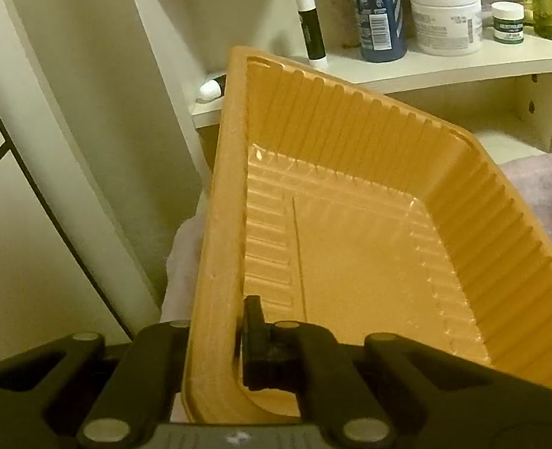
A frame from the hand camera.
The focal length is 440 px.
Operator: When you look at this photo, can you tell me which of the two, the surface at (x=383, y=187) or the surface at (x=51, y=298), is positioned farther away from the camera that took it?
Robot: the surface at (x=51, y=298)
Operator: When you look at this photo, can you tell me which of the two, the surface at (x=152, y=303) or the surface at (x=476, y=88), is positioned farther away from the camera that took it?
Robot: the surface at (x=152, y=303)
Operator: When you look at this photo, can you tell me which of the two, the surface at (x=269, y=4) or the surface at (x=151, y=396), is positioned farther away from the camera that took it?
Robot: the surface at (x=269, y=4)
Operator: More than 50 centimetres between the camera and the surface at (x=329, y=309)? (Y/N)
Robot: N
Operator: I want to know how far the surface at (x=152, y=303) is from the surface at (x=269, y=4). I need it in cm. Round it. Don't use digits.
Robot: forty-two centimetres
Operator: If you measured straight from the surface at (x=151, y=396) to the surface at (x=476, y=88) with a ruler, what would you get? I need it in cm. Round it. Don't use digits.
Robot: forty-five centimetres
